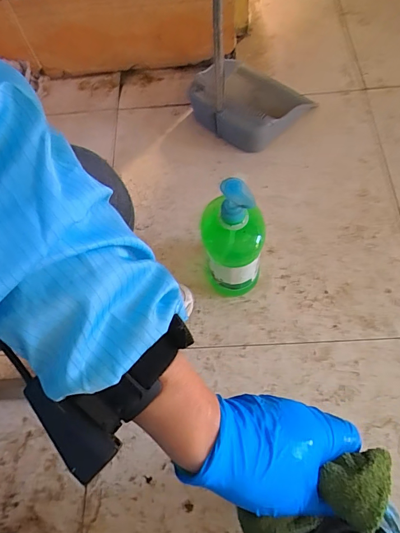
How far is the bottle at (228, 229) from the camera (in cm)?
61.5
